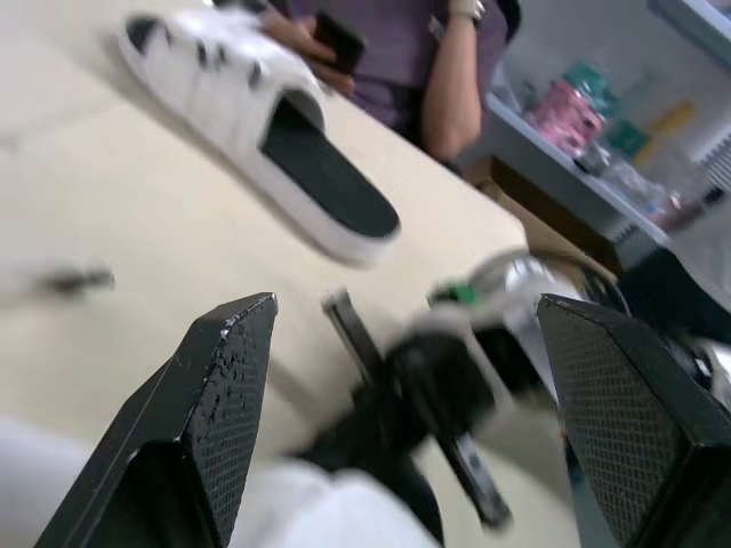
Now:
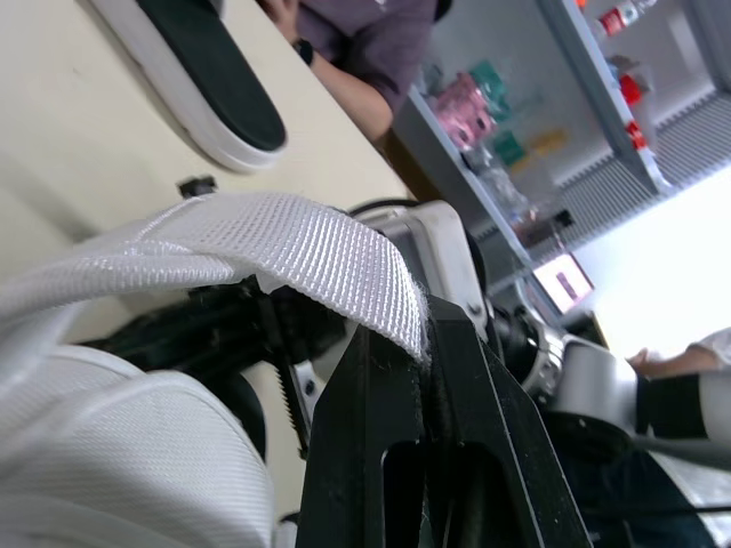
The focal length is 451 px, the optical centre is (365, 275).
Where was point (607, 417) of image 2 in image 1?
out of view
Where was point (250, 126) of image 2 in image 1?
[367, 222]
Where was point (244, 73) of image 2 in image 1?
[352, 175]
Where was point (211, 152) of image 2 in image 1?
[340, 254]
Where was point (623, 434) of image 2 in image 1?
out of view
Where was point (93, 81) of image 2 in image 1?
[241, 227]
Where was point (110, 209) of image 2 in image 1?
[274, 332]
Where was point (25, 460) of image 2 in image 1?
out of view
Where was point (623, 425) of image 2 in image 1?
out of view
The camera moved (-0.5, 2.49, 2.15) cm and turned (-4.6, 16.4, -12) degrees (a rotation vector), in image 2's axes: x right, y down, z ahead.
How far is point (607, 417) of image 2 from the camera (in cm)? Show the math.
In image 1: out of view, so can't triangulate
Estimated depth ≈ 28.4 cm
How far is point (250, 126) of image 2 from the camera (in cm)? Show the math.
In image 1: (367, 222)
Lens distortion: small
Without the rotation = (367, 222) rotated by (4.6, -16.4, 12) degrees = (250, 170)
Parallax in y = 170 - 126 = 44 px
Pixels from centre = 170 - 275 = -105 px
Depth = (focal length × move down - pixels from centre × move ahead) / parallax = (451 × 2.49 - (-105) × 2.15) / 44 = (1122.99 - (-225.75)) / 44 = 1348.74 / 44 = 30.7 cm
